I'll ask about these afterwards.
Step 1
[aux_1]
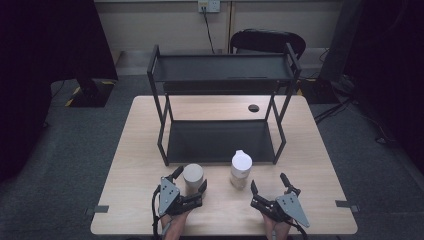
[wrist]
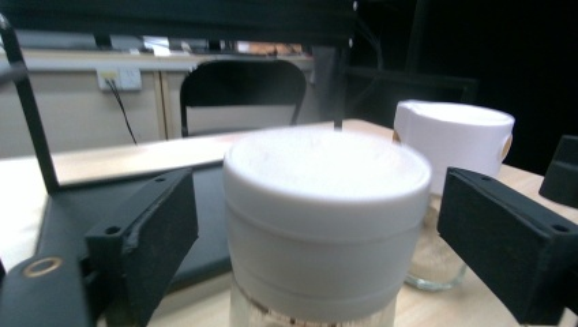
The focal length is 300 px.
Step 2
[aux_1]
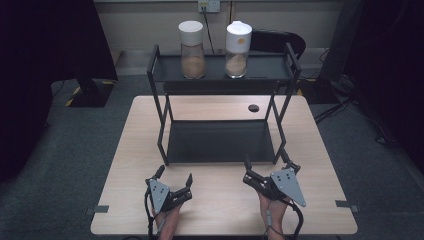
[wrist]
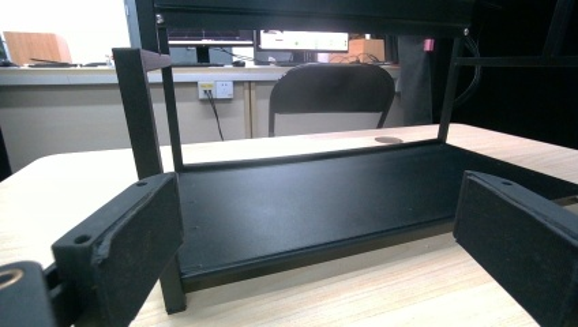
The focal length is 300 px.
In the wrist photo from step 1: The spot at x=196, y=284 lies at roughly 244 mm from the camera.
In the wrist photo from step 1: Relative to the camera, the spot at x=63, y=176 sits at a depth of 394 mm.
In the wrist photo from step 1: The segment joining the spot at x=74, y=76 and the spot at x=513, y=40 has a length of 1700 mm.
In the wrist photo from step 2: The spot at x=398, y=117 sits 1796 mm from the camera.
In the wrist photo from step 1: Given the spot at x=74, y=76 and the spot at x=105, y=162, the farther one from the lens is the spot at x=74, y=76.
